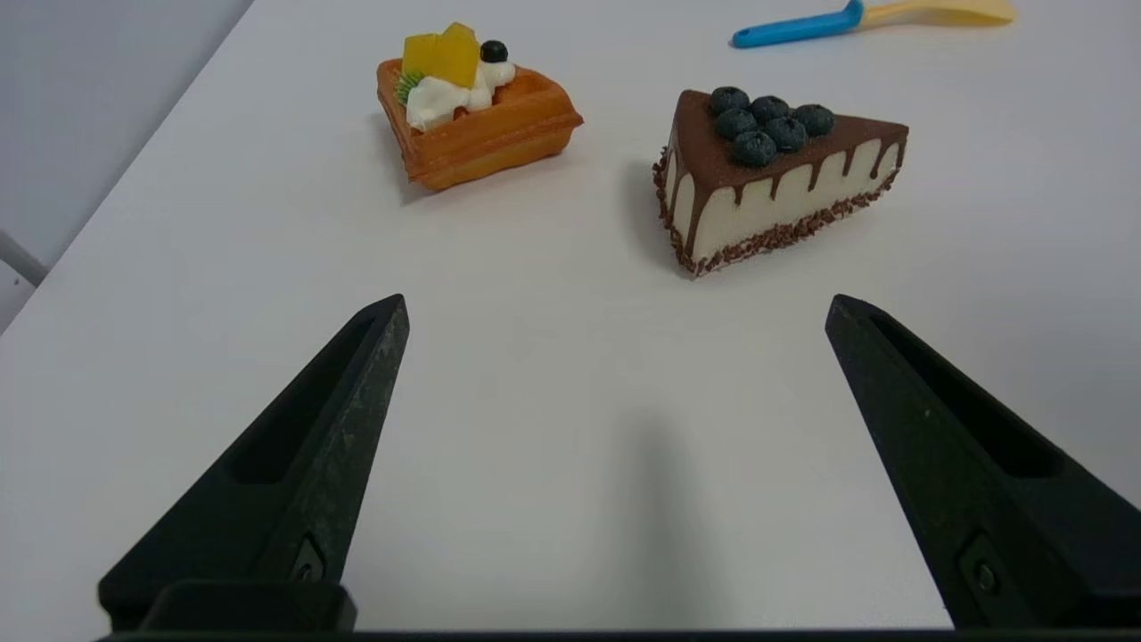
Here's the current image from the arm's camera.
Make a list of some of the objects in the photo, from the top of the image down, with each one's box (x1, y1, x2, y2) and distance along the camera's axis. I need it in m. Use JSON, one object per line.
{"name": "waffle with fruit", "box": [377, 24, 583, 190], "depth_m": 0.261}
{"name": "chocolate blueberry cake slice", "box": [653, 87, 908, 276], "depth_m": 0.205}

